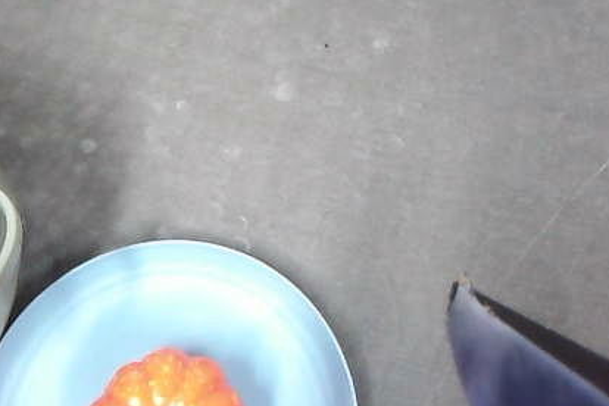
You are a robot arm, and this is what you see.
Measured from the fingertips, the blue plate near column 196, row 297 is 26.8 centimeters away.
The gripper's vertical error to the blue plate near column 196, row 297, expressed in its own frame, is 14.2 centimeters down.
